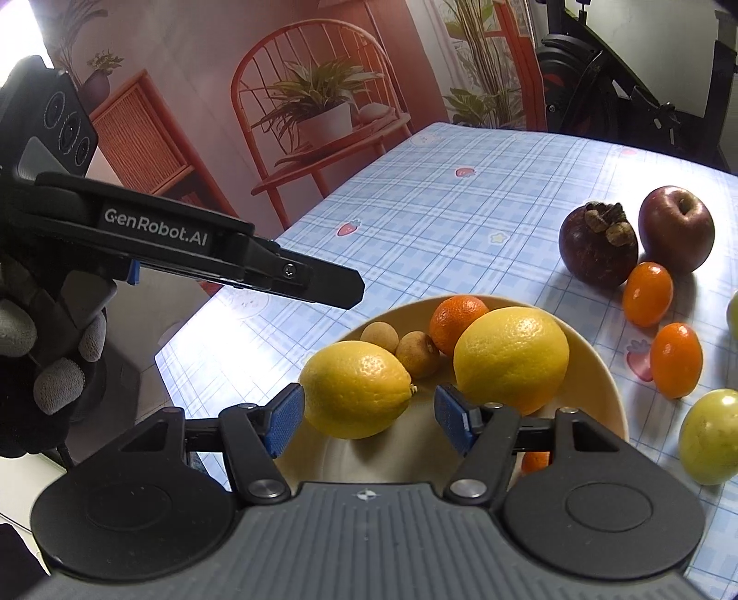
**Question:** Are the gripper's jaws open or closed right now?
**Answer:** They are open.

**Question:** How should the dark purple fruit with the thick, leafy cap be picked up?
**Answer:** Grip it gently around its round sides, below the cap, so the cap doesn't get knocked or the skin bruised.

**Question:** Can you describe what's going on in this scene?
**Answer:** A robot gripper is reaching over a table with a blue and white checked cloth, where a round dish holds yellow fruit and some smaller round items. More fruit sits on the cloth to the right, and another black robot arm comes in from the left. Behind the table there is a reddish wooden chair with a potted plant on it.

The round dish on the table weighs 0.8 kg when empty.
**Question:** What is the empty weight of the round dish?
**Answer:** 0.8 kg

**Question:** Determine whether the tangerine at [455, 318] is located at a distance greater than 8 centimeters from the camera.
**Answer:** yes

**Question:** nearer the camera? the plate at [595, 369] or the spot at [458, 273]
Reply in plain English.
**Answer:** That would be the plate at [595, 369].

